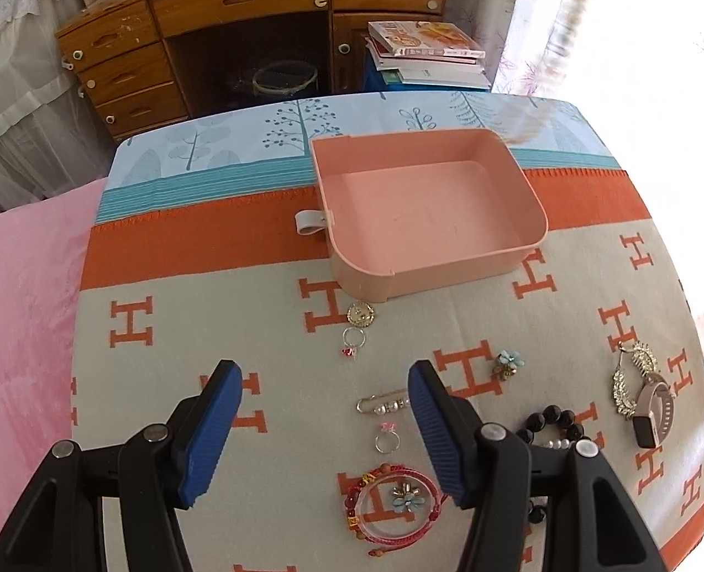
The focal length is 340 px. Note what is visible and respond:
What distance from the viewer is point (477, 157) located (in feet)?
1.026

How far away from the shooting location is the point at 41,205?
45.3 centimetres

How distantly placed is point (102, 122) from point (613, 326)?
5.146ft

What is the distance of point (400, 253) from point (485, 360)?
11.0 centimetres

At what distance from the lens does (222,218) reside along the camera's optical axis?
11.34 inches

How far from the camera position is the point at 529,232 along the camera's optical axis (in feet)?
0.874

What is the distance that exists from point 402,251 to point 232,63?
4.114 ft

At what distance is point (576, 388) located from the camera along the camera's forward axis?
0.232m

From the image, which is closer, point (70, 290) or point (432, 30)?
point (70, 290)

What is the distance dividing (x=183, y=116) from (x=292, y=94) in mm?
390

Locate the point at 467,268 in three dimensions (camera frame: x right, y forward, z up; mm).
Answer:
(85, 240, 12)

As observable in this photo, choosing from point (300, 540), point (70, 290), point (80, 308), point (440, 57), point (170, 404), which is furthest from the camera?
point (440, 57)

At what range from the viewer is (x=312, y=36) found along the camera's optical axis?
3.219ft

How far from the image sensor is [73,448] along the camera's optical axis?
57mm

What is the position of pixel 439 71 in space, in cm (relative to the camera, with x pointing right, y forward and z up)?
(21.4, 66.7, 49.9)

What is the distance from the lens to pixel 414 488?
20.4 cm

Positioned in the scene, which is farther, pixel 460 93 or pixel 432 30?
pixel 432 30
